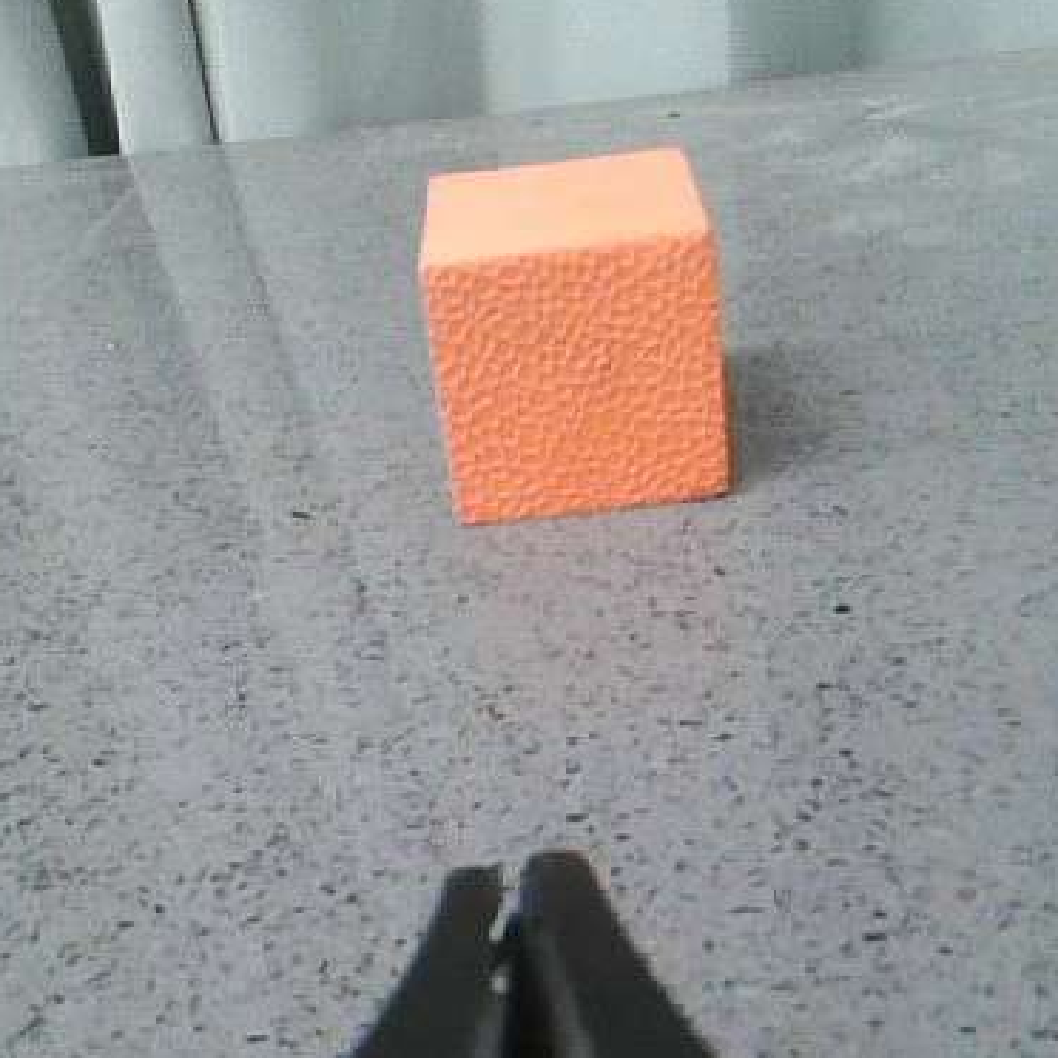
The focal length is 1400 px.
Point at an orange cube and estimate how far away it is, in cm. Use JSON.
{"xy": [575, 368], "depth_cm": 28.7}
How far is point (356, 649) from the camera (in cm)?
27.0
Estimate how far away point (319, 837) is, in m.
0.225
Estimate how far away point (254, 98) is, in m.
0.619
